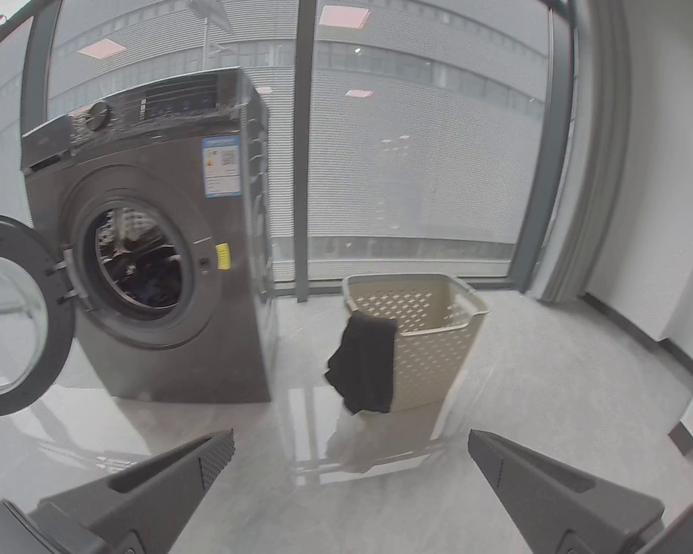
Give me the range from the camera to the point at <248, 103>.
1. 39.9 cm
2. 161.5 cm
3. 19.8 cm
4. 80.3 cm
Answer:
1
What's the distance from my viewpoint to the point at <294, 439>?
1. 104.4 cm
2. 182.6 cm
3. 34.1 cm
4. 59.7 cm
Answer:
4
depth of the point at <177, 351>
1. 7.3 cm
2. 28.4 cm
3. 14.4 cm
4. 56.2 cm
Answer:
4
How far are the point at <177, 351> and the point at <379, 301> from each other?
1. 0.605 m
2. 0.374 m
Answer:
1
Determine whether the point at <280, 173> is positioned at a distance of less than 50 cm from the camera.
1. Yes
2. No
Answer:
2
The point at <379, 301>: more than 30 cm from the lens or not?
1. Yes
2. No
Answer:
1
